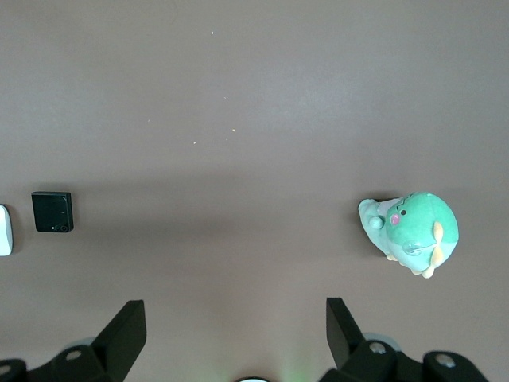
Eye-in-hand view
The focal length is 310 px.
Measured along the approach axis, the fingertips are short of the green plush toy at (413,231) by 11.4 inches.
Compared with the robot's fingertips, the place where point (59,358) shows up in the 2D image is lower.
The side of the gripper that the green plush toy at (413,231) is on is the right.
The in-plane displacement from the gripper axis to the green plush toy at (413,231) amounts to 9.8 inches to the right and 1.3 inches down.
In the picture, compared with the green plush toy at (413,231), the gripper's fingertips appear lower.
